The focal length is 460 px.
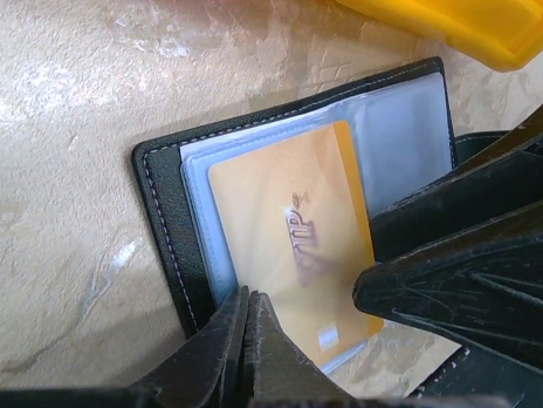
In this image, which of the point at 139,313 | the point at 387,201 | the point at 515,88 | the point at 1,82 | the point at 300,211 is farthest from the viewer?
the point at 515,88

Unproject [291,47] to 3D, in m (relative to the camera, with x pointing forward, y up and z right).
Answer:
(0.165, 0.056, 0.007)

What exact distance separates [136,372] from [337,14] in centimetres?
14.6

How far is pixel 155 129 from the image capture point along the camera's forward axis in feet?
0.442

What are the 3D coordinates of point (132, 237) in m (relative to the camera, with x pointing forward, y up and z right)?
(0.132, -0.010, -0.040)

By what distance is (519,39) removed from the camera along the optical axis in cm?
19.2

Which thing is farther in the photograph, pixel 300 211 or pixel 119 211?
pixel 300 211

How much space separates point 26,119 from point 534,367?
0.524ft

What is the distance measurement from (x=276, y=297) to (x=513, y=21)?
142mm

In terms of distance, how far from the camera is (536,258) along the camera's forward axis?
0.127m

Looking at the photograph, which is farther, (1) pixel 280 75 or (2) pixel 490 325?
(1) pixel 280 75

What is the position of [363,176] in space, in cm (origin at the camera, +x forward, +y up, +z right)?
(17.8, 1.1, 3.6)

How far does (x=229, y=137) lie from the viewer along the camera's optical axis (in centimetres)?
14.4

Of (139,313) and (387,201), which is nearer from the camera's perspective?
(139,313)

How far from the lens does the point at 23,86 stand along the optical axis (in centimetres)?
11.3

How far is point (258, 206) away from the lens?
148 millimetres

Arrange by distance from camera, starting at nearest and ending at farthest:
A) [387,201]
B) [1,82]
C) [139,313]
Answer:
[1,82]
[139,313]
[387,201]

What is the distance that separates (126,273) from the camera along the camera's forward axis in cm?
13.1

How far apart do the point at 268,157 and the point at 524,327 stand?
0.097 m

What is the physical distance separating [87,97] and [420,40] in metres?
0.155

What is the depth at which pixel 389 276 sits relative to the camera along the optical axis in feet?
0.455

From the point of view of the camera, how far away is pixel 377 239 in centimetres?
17.2
